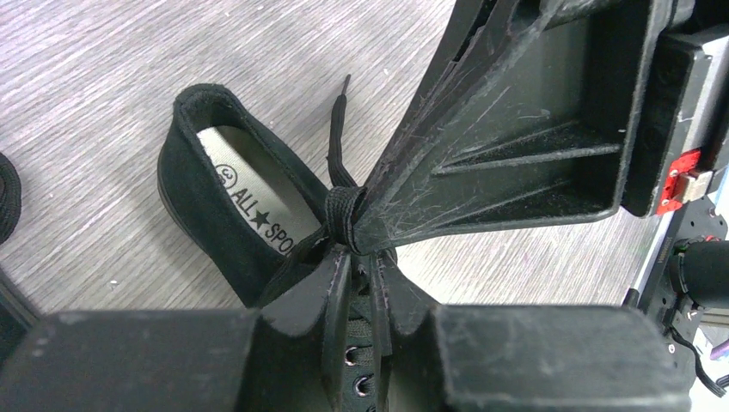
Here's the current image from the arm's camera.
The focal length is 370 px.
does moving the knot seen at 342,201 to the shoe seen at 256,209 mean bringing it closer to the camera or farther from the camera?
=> farther
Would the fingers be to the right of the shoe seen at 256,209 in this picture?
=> Yes
